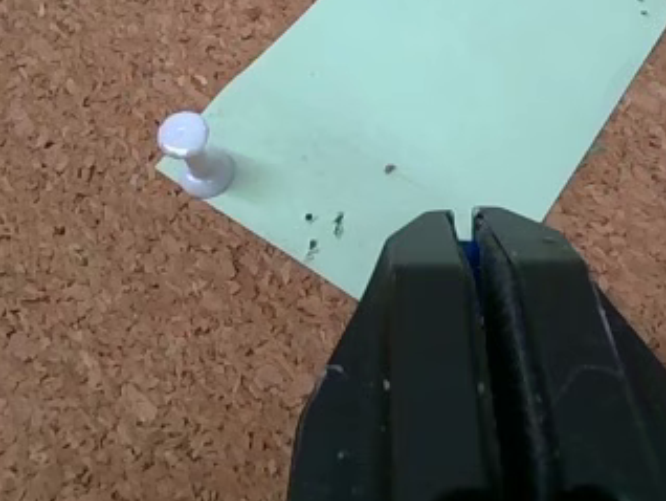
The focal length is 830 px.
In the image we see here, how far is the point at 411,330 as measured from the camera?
7.3cm

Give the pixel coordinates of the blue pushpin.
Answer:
(465, 256)

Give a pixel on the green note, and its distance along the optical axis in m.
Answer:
(445,93), 0.122 m

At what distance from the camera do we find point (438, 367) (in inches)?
2.69

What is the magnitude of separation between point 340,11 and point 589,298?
7.2cm

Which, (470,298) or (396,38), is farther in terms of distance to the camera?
(396,38)

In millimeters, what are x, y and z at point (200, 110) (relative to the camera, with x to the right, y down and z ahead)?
(-19, -21, 121)

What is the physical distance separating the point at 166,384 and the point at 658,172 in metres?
0.073

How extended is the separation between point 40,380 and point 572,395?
67 mm

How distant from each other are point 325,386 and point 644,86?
0.078 m

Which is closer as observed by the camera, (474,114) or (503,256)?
(503,256)

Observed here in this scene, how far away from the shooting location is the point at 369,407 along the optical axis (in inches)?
2.72

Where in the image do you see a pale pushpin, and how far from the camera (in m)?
(193, 156), 0.106 m

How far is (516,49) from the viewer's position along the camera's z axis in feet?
0.410

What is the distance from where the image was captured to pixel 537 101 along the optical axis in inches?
4.76

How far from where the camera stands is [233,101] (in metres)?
0.121

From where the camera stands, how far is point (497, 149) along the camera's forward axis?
11.7cm

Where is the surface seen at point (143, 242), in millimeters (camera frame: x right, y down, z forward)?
(-25, -1, 112)

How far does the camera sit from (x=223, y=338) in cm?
10.6
